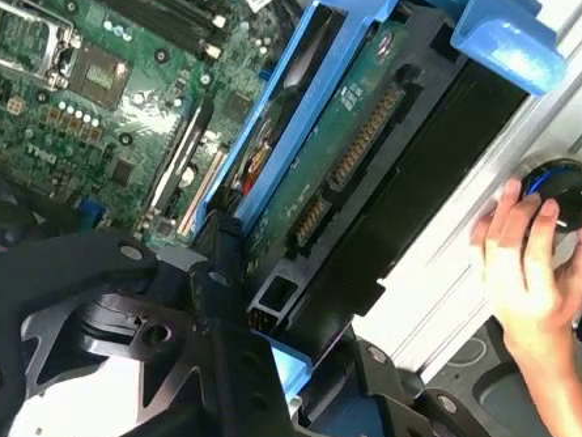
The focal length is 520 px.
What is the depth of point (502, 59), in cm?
9.0
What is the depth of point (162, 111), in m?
0.43
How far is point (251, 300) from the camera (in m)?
0.12
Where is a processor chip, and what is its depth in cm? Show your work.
Position in the image: (100, 73)
Endpoints: (76, 64), (123, 88)
Span in the image = √((123 - 76)² + (88 - 64)²) = 53 px
Physical span ≈ 4.0 cm
Depth = focal length × physical span / span in the image = 520 × 4.0 / 53 = 39.2 cm
